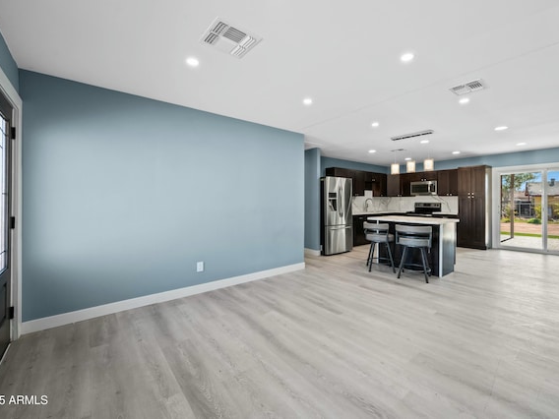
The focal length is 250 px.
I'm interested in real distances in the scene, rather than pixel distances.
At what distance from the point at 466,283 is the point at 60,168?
226 inches

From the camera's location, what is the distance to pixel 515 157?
6.42 metres

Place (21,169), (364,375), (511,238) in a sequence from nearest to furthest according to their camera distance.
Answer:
(364,375) < (21,169) < (511,238)

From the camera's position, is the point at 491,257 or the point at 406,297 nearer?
the point at 406,297

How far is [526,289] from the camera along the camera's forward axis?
3.52 m

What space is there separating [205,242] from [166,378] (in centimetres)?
204

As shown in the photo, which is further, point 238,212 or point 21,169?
point 238,212

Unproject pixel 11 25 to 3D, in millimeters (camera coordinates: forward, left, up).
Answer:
(2095, 2105, 1454)

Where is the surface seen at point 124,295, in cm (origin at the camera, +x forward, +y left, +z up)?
(320, 190, -107)

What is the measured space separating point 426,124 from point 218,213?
12.6 feet

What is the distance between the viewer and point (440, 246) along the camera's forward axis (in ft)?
13.8

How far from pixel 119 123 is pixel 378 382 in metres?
3.81

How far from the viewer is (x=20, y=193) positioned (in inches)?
105

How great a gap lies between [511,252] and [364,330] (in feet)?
21.0

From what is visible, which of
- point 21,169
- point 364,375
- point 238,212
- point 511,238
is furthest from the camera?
point 511,238

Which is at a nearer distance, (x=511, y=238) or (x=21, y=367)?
(x=21, y=367)

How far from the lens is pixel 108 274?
3.09 m

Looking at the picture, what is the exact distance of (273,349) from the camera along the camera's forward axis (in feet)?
7.43

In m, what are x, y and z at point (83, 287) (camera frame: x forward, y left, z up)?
(2.96, 2.21, -0.88)

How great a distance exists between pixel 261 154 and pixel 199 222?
157 cm

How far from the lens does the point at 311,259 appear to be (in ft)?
19.3

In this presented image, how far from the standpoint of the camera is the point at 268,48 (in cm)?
229

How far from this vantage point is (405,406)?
5.08 feet
